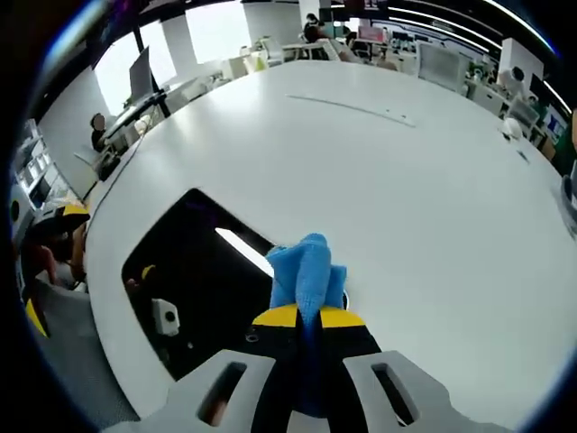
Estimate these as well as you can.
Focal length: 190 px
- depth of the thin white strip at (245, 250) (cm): 16.0
